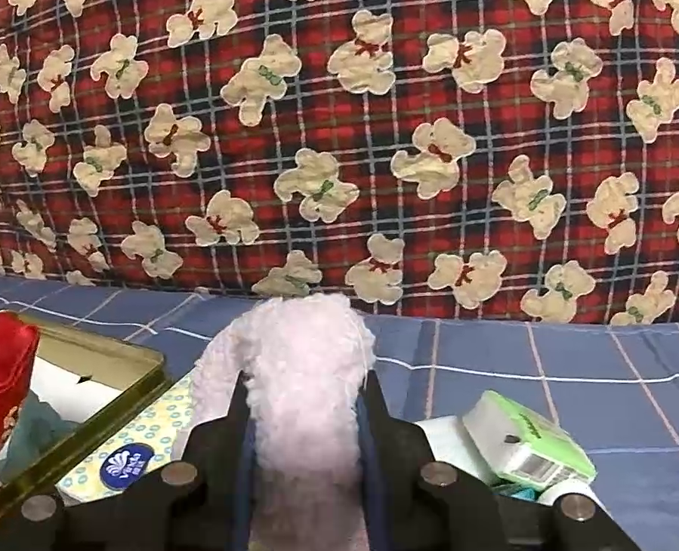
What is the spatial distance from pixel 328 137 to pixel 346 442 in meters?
0.352

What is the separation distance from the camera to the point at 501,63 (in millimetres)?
359

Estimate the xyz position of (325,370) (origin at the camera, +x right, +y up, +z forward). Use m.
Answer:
(-0.003, -0.021, 0.099)

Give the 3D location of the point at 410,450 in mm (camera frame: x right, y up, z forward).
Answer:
(14, -33, 83)

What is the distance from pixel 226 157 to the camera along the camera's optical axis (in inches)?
16.79

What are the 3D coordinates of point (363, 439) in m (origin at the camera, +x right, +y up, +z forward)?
(0.005, -0.033, 0.089)

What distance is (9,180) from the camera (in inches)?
18.99

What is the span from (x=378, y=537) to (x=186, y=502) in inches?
1.26

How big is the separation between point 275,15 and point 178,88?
11.8 cm

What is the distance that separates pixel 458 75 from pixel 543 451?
310mm

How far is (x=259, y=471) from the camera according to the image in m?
0.088

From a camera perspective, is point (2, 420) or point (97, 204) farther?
point (97, 204)

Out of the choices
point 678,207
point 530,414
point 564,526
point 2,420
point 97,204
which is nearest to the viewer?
point 564,526

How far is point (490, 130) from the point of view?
0.382 m

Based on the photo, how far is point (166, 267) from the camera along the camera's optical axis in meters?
0.489

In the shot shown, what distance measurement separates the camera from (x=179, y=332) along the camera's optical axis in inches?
16.12

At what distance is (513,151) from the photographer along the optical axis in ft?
1.268

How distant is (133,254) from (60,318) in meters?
0.113

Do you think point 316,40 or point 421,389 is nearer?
point 421,389

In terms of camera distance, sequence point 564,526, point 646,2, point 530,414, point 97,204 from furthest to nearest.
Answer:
point 97,204 > point 646,2 > point 530,414 > point 564,526

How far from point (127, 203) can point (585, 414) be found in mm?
474

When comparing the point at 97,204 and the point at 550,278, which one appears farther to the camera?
the point at 97,204

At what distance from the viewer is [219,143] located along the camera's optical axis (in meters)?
0.421
